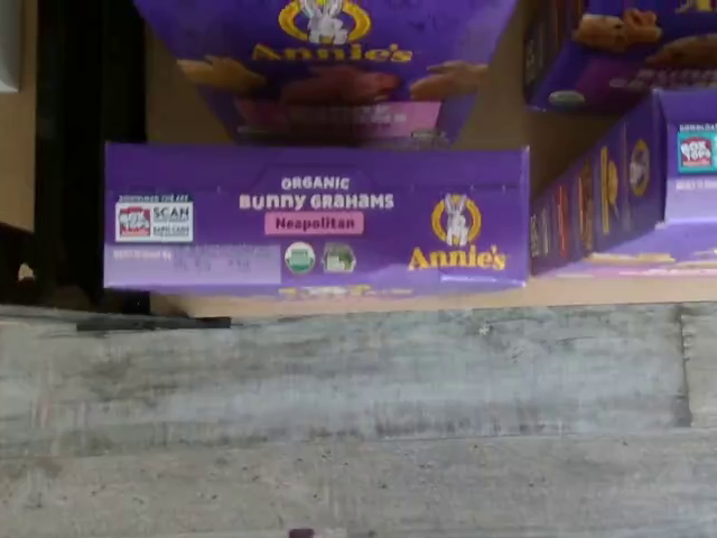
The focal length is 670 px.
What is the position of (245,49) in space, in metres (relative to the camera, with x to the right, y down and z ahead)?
(-0.050, -0.095, 0.278)

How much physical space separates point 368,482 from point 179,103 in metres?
0.284

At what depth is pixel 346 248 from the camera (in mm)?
214

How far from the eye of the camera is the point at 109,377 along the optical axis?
0.490 m

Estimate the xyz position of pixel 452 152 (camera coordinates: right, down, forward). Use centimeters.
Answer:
(2.7, -4.1, 21.7)

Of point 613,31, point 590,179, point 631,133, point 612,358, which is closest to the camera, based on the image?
point 631,133

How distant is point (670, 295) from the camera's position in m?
0.414

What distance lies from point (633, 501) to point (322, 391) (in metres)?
0.227

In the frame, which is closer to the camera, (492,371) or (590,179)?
(590,179)

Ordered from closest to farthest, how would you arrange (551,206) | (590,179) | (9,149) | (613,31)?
(590,179) < (613,31) < (551,206) < (9,149)

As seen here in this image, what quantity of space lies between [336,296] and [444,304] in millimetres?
147

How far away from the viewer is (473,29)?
0.257 meters

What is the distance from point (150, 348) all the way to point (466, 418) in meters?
0.232

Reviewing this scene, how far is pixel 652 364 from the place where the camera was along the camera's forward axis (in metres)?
0.475

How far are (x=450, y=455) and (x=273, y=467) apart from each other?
0.125 m

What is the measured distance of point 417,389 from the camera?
48.0cm

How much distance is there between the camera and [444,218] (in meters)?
0.215

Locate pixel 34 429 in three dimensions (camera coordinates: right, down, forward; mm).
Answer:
(-239, 106, 488)

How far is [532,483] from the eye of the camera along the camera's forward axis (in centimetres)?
47.0

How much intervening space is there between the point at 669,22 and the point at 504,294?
0.574 ft

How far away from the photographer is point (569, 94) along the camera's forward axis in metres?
0.390

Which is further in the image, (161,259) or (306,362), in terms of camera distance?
(306,362)

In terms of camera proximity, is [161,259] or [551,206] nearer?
[161,259]
